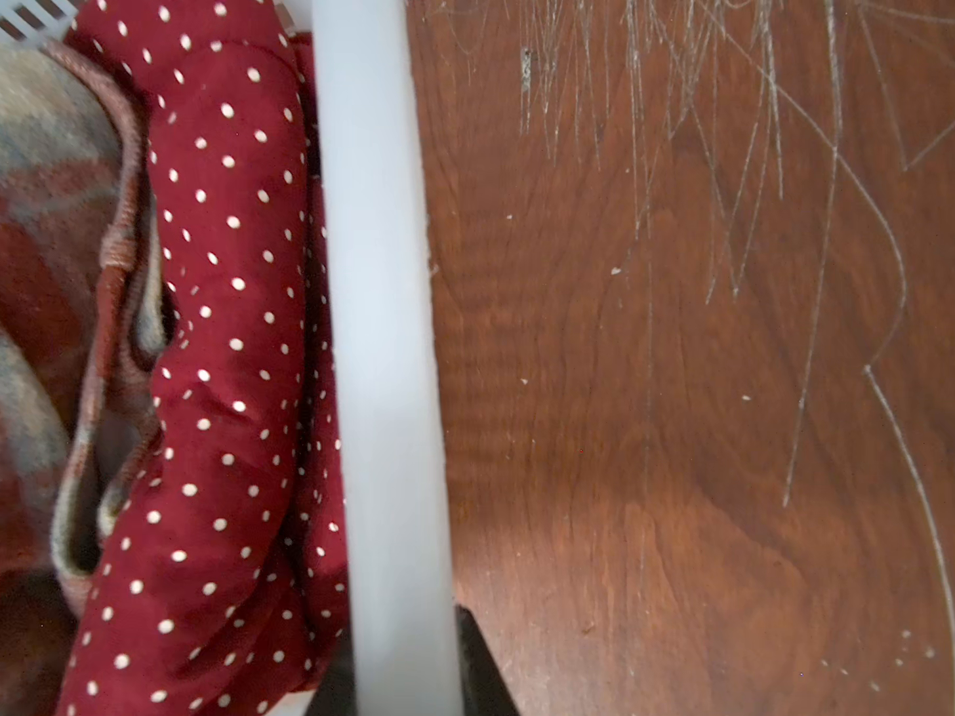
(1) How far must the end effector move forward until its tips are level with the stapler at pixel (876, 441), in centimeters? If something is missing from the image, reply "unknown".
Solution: unknown
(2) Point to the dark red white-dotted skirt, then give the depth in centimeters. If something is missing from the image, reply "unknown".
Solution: (214, 339), 14.3 cm
